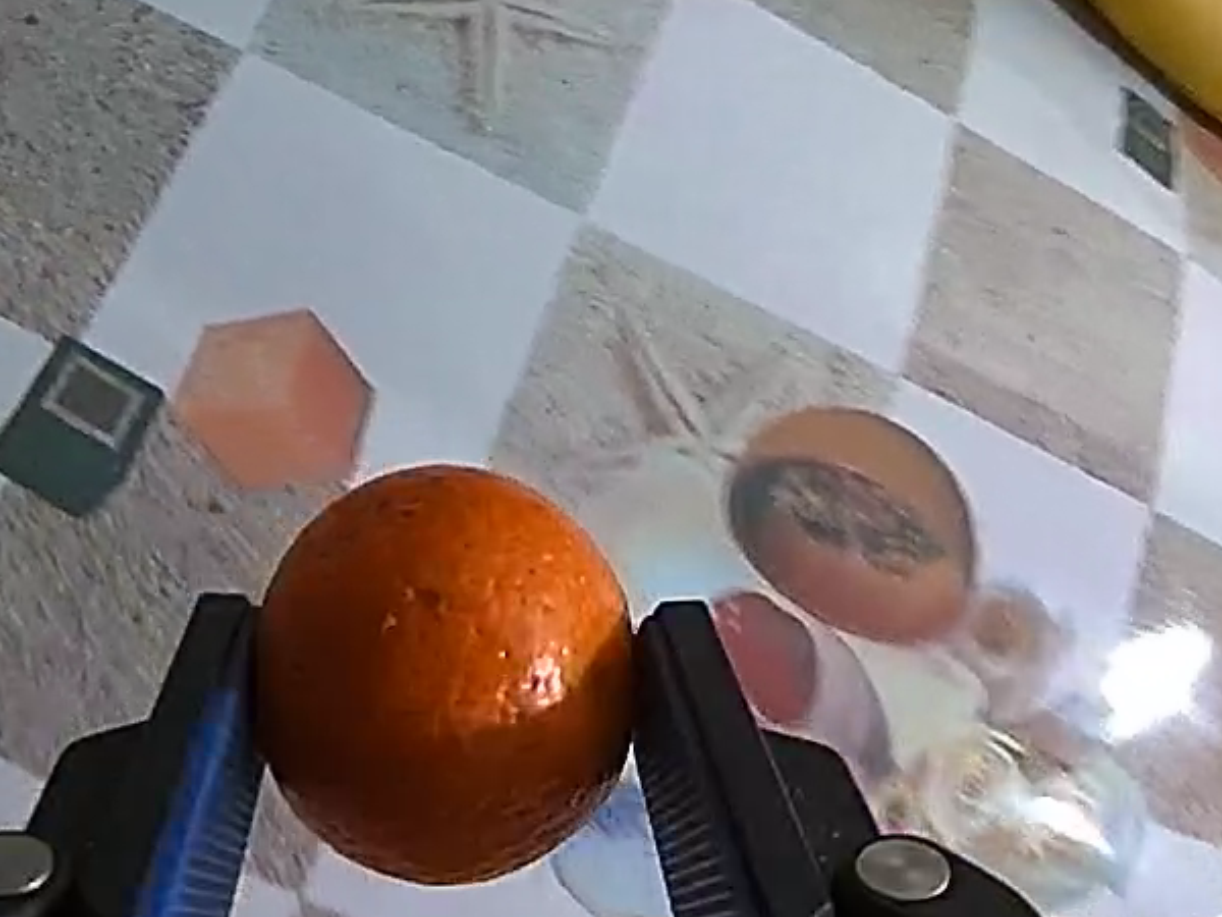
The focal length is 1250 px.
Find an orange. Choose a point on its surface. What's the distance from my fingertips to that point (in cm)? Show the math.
Where the fingertips would meet: at (433, 626), depth ≈ 13.1 cm
Orange: at (442, 634), depth ≈ 10.0 cm
Forward = object depth - fingertip depth = 10.0 - 13.1 = -3.1 cm
Right of the fingertips ≈ 0.1 cm
Down from the fingertips ≈ -0.7 cm
Straight-line distance = √(forward² + right² + down²) = √((-3.1)² + 0.1² + (-0.7)²) = 3.2 cm
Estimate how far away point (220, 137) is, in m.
0.209
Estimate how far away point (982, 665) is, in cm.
20.7
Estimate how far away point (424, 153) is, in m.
0.216
